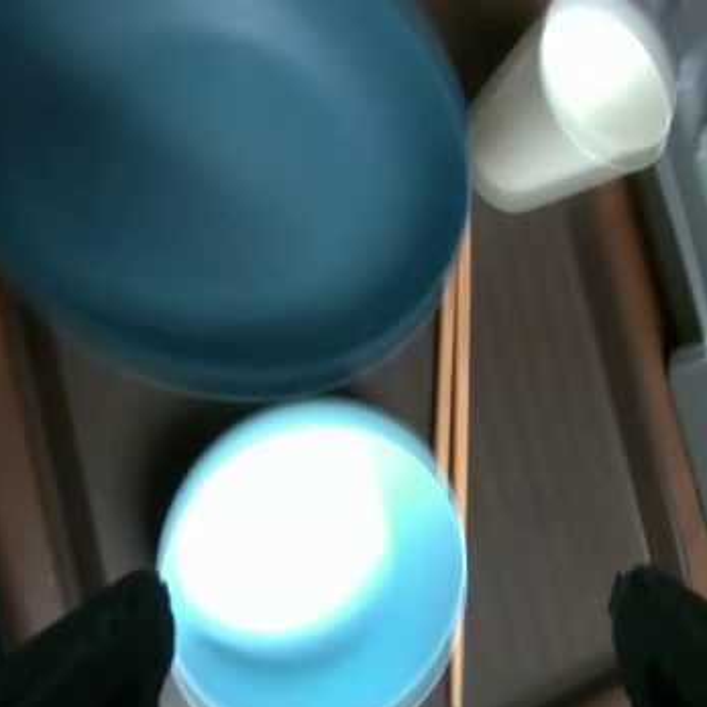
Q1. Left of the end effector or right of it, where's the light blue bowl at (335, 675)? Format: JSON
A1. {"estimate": "left"}

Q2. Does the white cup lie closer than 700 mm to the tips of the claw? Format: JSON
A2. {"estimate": true}

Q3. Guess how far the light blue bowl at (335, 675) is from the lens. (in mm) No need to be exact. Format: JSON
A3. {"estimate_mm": 261}

